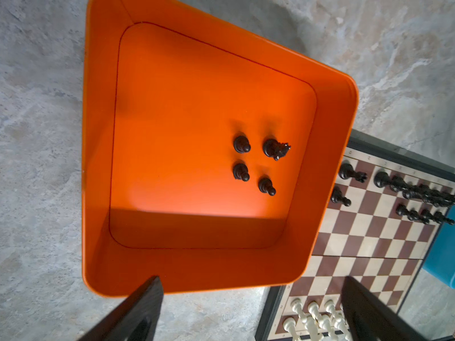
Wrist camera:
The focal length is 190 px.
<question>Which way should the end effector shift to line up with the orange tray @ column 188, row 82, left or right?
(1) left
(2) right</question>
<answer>1</answer>
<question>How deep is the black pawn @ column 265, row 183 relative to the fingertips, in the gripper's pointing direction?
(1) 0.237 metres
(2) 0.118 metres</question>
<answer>2</answer>
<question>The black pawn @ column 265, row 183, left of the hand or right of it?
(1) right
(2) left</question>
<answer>1</answer>
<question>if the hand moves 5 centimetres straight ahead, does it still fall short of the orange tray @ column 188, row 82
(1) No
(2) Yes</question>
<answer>2</answer>
